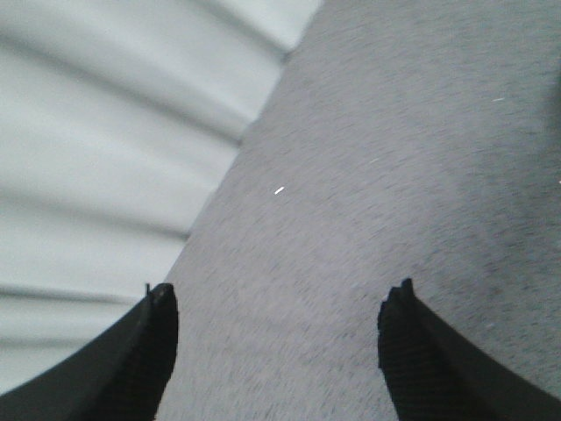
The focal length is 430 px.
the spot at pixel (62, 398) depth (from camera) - 6.4 centimeters
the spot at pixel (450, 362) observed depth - 7.8 centimeters
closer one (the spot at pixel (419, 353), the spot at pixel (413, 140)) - the spot at pixel (419, 353)
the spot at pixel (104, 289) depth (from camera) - 56.3 centimeters
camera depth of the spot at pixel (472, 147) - 42.0 centimeters
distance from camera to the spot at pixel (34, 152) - 46.9 centimeters
